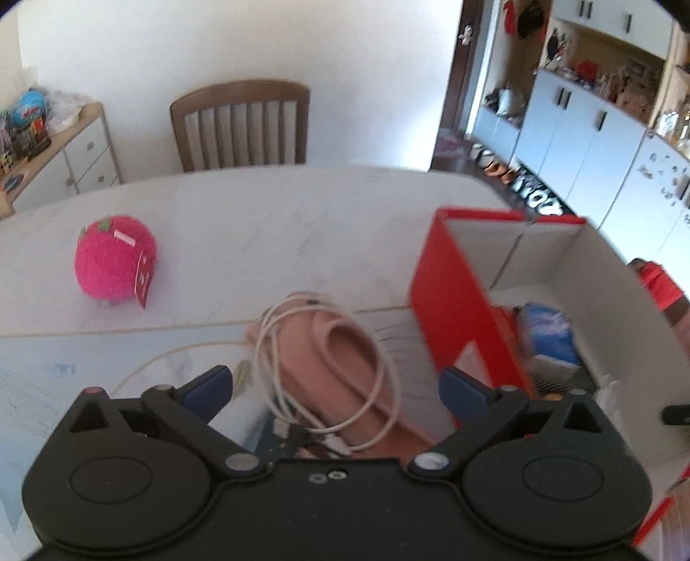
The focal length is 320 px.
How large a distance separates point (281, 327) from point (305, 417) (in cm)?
7.3

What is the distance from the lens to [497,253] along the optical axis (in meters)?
0.281

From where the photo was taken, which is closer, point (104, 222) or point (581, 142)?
point (104, 222)

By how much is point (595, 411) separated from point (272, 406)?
193 millimetres

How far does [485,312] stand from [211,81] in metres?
1.091

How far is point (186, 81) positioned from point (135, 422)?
112.7 cm

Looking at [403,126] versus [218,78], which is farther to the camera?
[403,126]

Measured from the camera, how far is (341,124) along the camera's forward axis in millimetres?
1056

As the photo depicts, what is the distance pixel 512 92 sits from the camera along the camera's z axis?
2013 millimetres

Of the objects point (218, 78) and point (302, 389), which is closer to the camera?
point (302, 389)

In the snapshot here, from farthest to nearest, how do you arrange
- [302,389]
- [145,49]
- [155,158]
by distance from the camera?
[155,158], [145,49], [302,389]

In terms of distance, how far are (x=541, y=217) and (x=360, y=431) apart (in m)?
0.248

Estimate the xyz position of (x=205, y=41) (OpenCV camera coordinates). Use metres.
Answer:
(-0.424, -0.798, 0.714)

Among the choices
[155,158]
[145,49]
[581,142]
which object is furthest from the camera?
[581,142]

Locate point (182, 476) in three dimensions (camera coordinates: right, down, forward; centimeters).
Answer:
(-3.1, 3.6, 5.0)

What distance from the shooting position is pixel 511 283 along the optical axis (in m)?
0.325

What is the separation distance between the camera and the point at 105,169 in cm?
85.4

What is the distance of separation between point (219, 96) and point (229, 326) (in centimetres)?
85.8

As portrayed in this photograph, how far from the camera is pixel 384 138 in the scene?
3.698 ft

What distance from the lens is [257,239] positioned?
0.356 m

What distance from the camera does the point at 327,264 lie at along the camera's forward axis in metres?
0.338

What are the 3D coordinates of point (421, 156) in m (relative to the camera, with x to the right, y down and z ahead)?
(0.339, -0.567, 1.216)

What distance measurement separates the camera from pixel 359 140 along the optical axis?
111.9 centimetres
